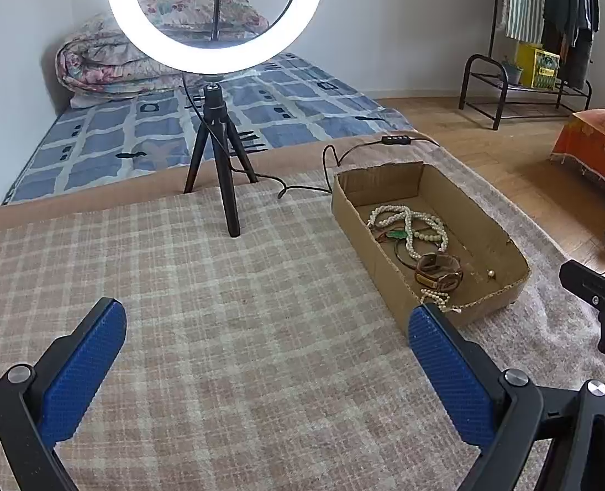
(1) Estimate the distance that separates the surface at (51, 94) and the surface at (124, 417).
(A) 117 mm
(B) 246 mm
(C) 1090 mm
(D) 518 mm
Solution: (C) 1090 mm
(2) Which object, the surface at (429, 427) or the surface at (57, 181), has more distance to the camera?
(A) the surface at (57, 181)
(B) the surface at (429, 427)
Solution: (A) the surface at (57, 181)
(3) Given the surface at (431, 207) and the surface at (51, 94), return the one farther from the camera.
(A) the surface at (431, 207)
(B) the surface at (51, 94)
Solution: (B) the surface at (51, 94)
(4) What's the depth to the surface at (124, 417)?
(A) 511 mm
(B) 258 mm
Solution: (B) 258 mm
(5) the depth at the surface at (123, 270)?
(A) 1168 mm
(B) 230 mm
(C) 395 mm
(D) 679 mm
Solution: (C) 395 mm
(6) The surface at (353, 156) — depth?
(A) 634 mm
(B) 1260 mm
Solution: (A) 634 mm
